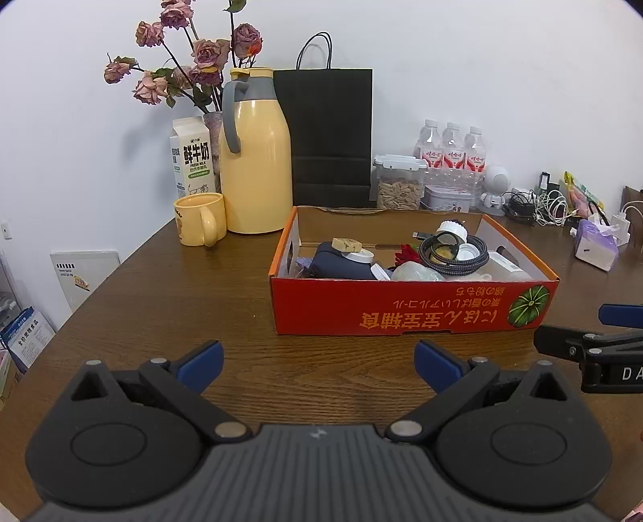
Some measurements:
Of the surface at (142, 248) and the dark pouch at (341, 263), is the latter farther from the camera? (yes/no)
No
The dark pouch at (341, 263) to the surface at (142, 248), how far (meters)?
Roughly 0.41 m
Camera-to-surface at (470, 386) range (meters)?
Roughly 0.08 m
Let me know the depth of the surface at (218, 227). [meters]
Roughly 0.52 m
Is the surface at (212, 275) more remote from the camera than the surface at (293, 305)? (yes/no)
Yes
